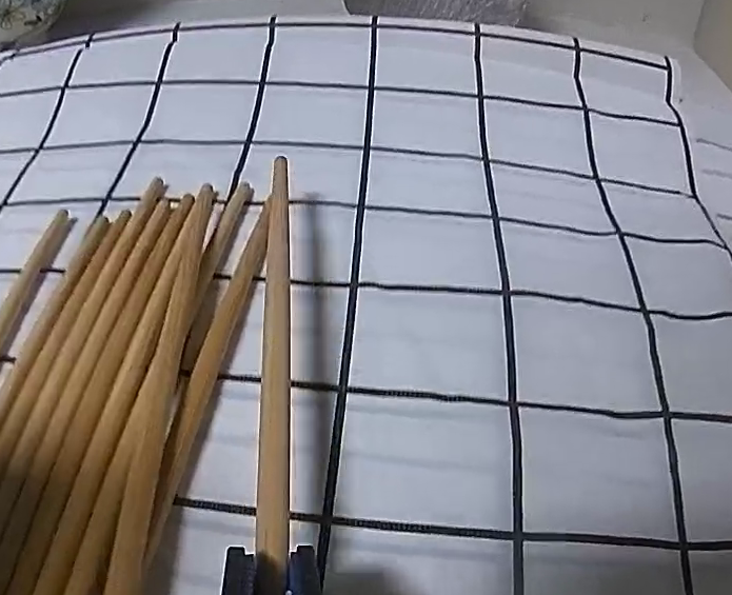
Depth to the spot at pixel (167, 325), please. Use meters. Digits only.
0.183
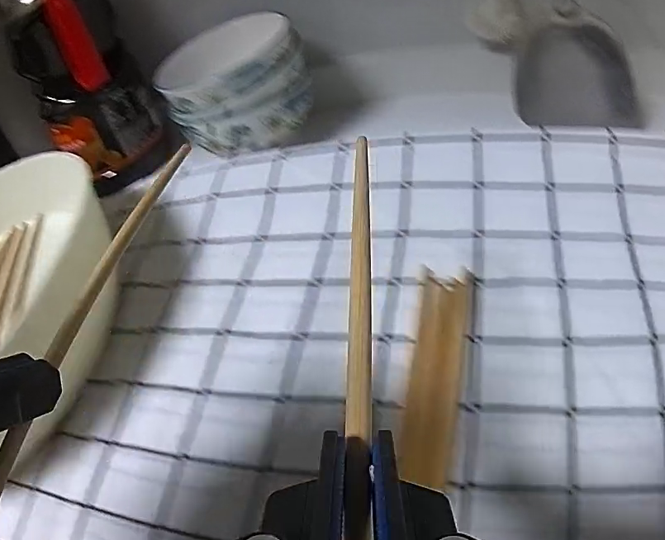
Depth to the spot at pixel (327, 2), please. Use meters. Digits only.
0.405
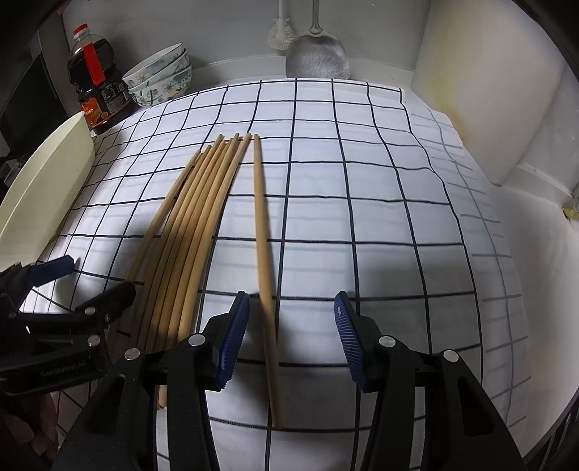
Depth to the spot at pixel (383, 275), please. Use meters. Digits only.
0.134
